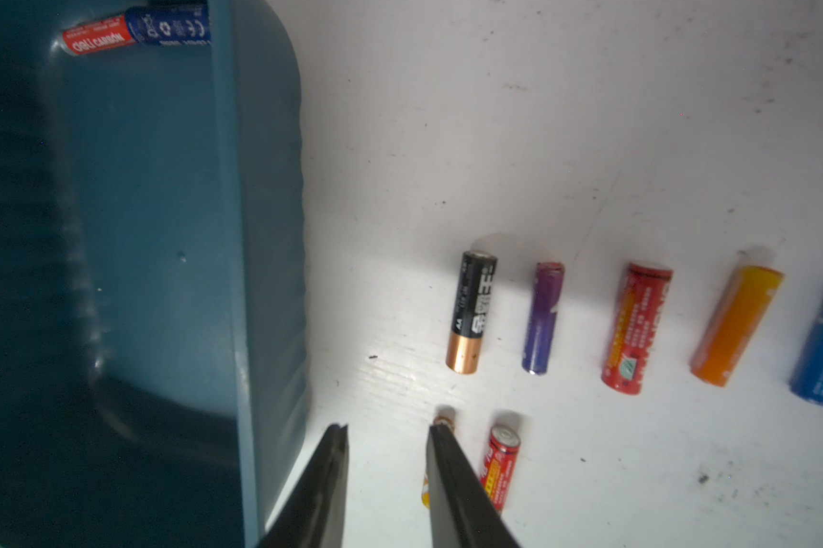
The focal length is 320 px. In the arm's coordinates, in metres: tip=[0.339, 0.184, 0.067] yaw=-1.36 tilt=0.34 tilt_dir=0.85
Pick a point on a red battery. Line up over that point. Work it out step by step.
Red battery: at (648, 278)
Where the gripper would land: (406, 350)
Error right in the image ≈ 0.086 m
Error up in the image ≈ 0.041 m
Image right, in the arm's axes = (cos(yaw), sin(yaw)) = (cos(-1.36), sin(-1.36)) = (0.209, -0.978)
Image up, in the arm's axes = (-sin(yaw), cos(yaw)) = (0.978, 0.209)
Move = error right × image right + error up × image up = 0.086 × (0.209, -0.978) + 0.041 × (0.978, 0.209) = (0.058, -0.076) m
Goal = tip + move = (0.339, 0.184) + (0.058, -0.076) = (0.397, 0.108) m
Length of the move = √(0.058² + (-0.076)²) = 0.096 m
Lined up before the move (within 0.02 m)? 0.096 ≥ 0.02, so no
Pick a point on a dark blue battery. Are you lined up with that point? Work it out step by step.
Dark blue battery: at (173, 25)
Where the gripper would land: (406, 350)
Error right in the image ≈ -0.100 m
Error up in the image ≈ 0.131 m
Image right, in the arm's axes = (cos(yaw), sin(yaw)) = (cos(-1.36), sin(-1.36)) = (0.209, -0.978)
Image up, in the arm's axes = (-sin(yaw), cos(yaw)) = (0.978, 0.209)
Move = error right × image right + error up × image up = -0.100 × (0.209, -0.978) + 0.131 × (0.978, 0.209) = (0.107, 0.125) m
Goal = tip + move = (0.339, 0.184) + (0.107, 0.125) = (0.446, 0.309) m
Length of the move = √(0.107² + 0.125²) = 0.165 m
Lined up (within 0.02 m)? 0.165 ≥ 0.02, so no
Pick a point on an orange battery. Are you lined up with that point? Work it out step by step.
Orange battery: at (753, 283)
Where the gripper would land: (406, 350)
Error right in the image ≈ 0.121 m
Error up in the image ≈ 0.040 m
Image right, in the arm's axes = (cos(yaw), sin(yaw)) = (cos(-1.36), sin(-1.36)) = (0.209, -0.978)
Image up, in the arm's axes = (-sin(yaw), cos(yaw)) = (0.978, 0.209)
Move = error right × image right + error up × image up = 0.121 × (0.209, -0.978) + 0.040 × (0.978, 0.209) = (0.064, -0.110) m
Goal = tip + move = (0.339, 0.184) + (0.064, -0.110) = (0.403, 0.074) m
Length of the move = √(0.064² + (-0.110)²) = 0.127 m
Lined up (within 0.02 m)? 0.127 ≥ 0.02, so no
